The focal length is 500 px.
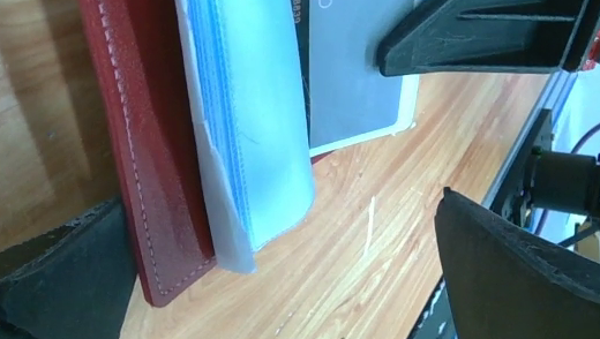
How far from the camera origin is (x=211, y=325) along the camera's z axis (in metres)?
0.189

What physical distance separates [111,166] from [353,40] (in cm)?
9.8

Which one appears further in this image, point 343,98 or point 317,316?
point 317,316

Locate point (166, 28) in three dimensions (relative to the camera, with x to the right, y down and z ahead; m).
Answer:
(-0.034, -0.037, 0.127)

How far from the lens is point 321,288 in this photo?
0.810 feet

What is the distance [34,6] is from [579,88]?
801mm

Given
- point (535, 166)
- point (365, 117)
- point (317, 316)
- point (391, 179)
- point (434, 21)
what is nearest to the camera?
point (434, 21)

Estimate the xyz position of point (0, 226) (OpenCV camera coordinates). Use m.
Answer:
(-0.074, 0.014, 0.123)

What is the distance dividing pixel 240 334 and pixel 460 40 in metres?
0.148

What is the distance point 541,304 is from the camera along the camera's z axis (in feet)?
0.289

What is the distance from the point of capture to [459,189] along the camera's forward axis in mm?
387

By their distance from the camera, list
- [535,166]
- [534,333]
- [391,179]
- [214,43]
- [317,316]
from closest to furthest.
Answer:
[534,333]
[214,43]
[317,316]
[391,179]
[535,166]

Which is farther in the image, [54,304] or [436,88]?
[436,88]

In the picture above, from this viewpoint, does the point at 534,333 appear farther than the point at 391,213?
No

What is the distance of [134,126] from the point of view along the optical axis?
124mm

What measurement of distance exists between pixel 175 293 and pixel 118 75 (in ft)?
0.214

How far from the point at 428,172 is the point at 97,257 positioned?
0.850 feet

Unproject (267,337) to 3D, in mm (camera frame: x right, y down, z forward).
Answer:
(-14, 72, 218)

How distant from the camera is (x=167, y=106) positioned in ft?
0.430

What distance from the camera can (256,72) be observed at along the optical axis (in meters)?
0.130

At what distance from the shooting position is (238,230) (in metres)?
0.141

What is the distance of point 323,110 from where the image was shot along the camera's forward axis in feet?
0.645

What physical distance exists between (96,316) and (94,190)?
0.138 ft
